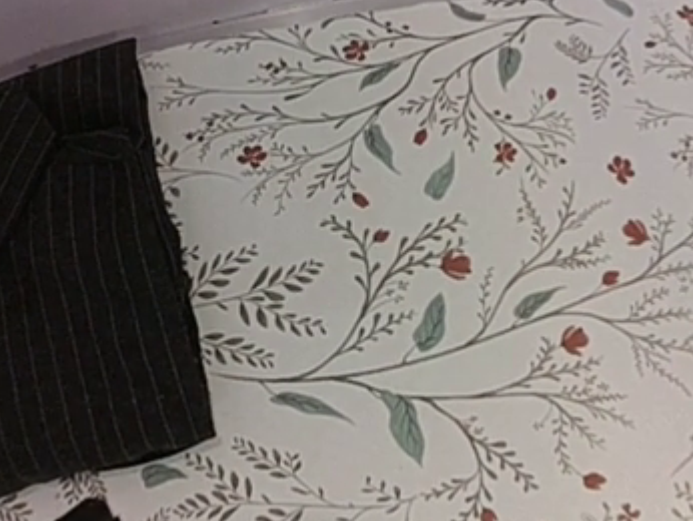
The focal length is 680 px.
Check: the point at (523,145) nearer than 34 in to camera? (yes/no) yes
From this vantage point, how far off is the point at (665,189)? It's 14.5 in away.
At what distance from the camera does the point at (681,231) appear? I'd say 14.2 in.
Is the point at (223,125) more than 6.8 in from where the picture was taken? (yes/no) yes
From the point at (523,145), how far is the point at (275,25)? I get 6.7 in.
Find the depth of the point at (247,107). Roughly 15.3 in.
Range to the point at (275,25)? It's about 16.0 in away.
